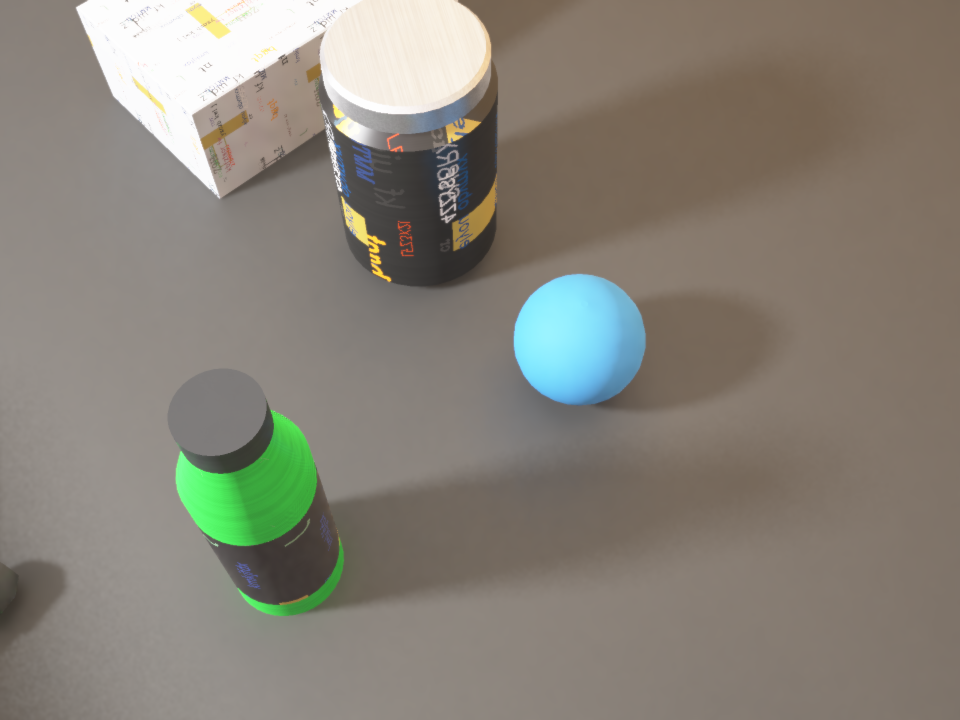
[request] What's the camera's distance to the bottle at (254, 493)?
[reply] ~34.1 centimeters
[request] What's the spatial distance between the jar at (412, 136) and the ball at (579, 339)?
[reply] ~10.5 centimeters
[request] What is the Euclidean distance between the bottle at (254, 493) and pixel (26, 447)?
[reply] ~18.2 centimeters
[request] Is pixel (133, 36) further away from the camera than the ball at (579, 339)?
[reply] yes
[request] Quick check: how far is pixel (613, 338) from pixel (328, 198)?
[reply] ~18.1 centimeters
